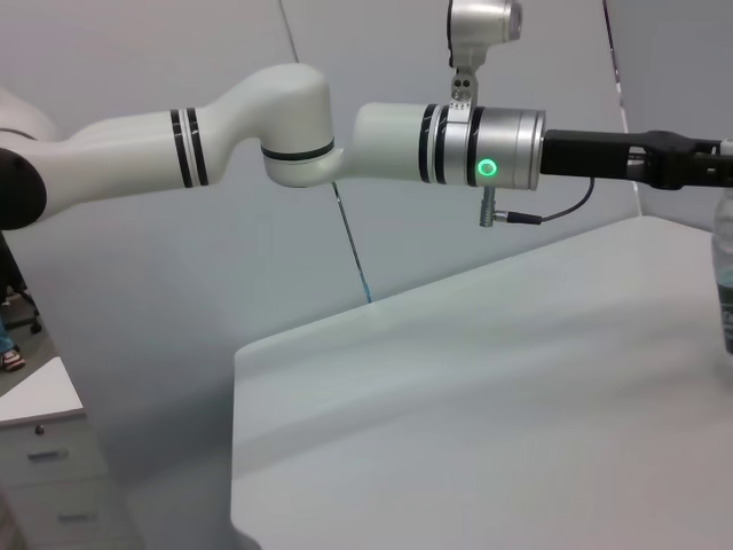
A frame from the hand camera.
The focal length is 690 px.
**How far back from the surface at (494, 36) is the surface at (399, 33) along the optical axis? Report lengths in centimeters. Leave out the unit.**
37.3

**which one is more distant the surface at (591, 284) or the surface at (24, 309)**
surface at (24, 309)

**Camera distance of the surface at (2, 378)? Report lengths in centimeters. Leave out the unit.**
276.3

**What's the camera depth reading for the surface at (40, 379)? Report lengths in centimeters. Leave out the unit.**
173.4

**Straight-line distance, the surface at (40, 379) to the surface at (591, 284)? Report lengths in centimeters. Leave out the unit.**
144.5

**Find the distance between the surface at (702, 157) and the camera. Report lengths in centimeters. Leave out the unit.**
47.3

